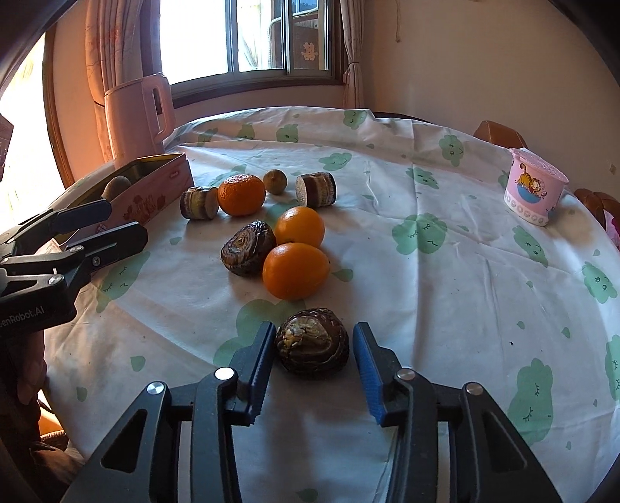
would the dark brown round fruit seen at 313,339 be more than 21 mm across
Yes.
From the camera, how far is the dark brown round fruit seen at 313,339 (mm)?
~102 mm.
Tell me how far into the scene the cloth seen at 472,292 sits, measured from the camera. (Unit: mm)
~144 mm.
